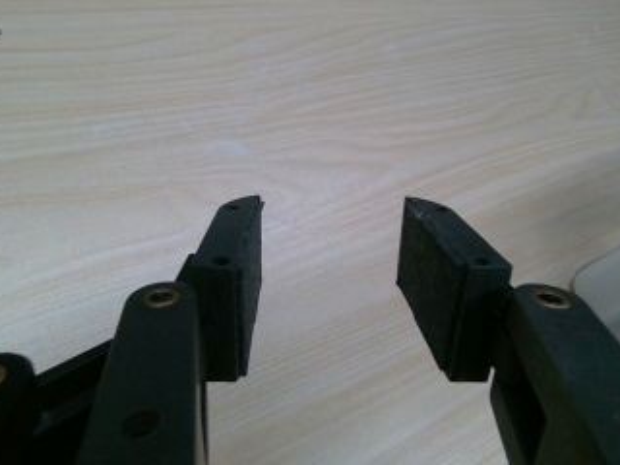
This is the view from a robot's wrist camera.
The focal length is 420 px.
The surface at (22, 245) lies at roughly 18 cm from the camera.
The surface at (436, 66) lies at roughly 33 cm from the camera.
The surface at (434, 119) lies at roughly 30 cm from the camera.
